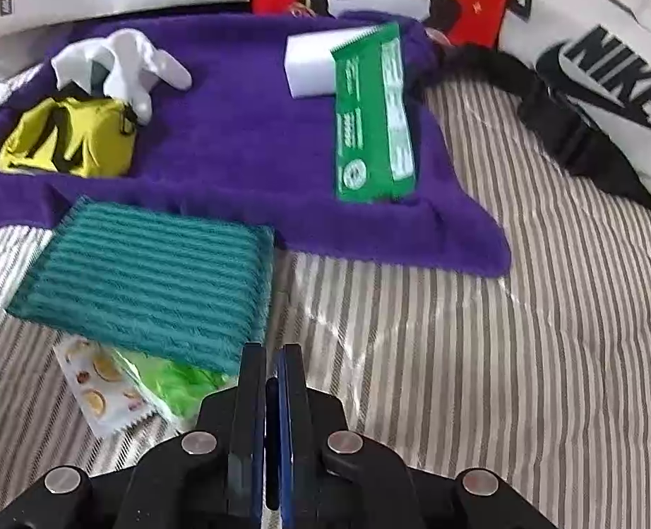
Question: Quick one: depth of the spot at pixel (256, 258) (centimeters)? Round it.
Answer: Approx. 22 centimeters.

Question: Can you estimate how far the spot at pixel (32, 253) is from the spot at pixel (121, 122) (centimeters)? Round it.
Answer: Approx. 11 centimeters.

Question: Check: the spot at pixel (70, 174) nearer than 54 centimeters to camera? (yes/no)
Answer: Yes.

